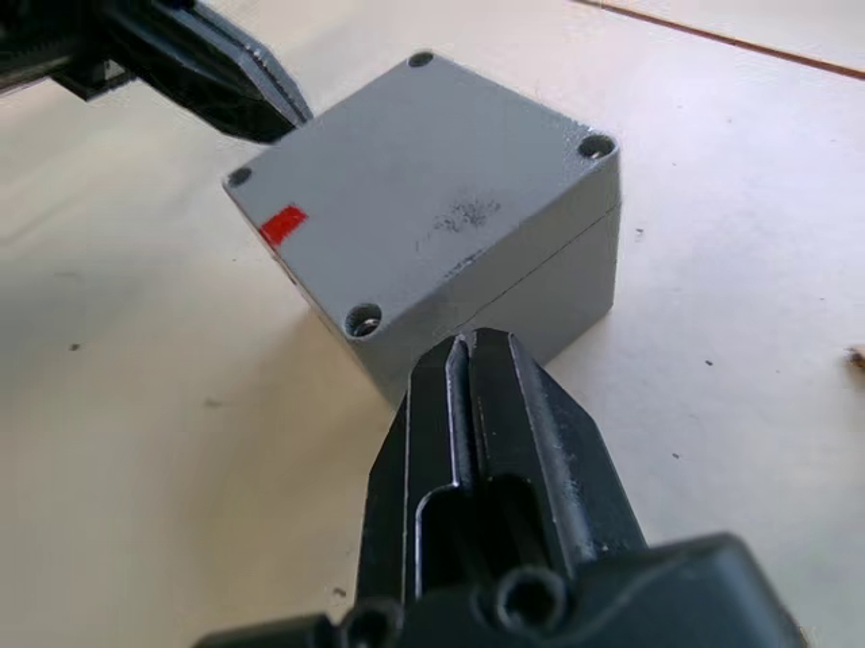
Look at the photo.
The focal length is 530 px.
How wide does the grey box measure? Reply in plain English.

Maybe 6.9 cm.

What's the range from the camera to the grey box? Reply in plain English.

About 11.0 cm from the camera.

